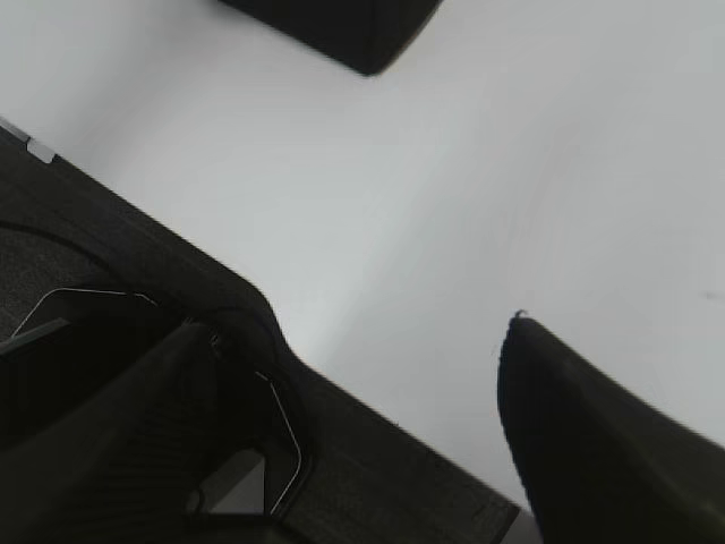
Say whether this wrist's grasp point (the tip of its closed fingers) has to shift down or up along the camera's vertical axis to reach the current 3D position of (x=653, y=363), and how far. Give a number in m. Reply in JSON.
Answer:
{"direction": "down", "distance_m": 0.042}

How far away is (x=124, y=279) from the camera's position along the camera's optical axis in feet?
3.833

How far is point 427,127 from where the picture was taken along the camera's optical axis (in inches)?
14.23

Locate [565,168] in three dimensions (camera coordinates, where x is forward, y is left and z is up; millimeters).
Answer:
(356, -128, 53)

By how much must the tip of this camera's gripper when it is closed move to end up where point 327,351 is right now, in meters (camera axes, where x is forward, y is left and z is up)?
(0.220, 0.022, -0.036)

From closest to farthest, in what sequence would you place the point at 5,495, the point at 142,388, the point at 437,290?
1. the point at 5,495
2. the point at 142,388
3. the point at 437,290

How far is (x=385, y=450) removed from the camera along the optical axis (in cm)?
107.9

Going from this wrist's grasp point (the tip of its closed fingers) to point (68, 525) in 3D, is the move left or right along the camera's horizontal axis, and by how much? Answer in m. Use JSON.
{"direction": "left", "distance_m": 0.032}

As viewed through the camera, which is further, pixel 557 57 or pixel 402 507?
pixel 402 507

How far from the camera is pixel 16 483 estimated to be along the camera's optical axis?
0.217 ft

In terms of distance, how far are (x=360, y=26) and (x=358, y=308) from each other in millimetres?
170

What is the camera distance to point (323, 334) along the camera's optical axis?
0.342 meters

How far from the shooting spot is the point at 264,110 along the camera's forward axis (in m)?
0.365

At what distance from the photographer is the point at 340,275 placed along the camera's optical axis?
34.8 cm

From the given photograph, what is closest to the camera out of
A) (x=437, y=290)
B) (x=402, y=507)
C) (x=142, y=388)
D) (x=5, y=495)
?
(x=5, y=495)

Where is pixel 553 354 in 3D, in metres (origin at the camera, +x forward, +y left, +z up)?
(0.100, -0.034, -0.018)

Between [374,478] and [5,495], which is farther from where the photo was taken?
[374,478]

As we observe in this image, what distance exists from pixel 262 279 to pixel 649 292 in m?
0.239

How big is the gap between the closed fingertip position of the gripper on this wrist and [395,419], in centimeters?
22.6

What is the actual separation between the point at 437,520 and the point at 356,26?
3.219 ft

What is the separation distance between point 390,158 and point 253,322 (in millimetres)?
835

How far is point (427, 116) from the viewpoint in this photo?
14.27 inches

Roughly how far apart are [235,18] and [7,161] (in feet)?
3.578

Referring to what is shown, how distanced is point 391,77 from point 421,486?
2.972 ft

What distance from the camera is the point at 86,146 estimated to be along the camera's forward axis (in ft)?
1.193

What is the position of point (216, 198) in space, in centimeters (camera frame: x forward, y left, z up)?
(35.7, 9.5, 3.4)

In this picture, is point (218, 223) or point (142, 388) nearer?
point (142, 388)
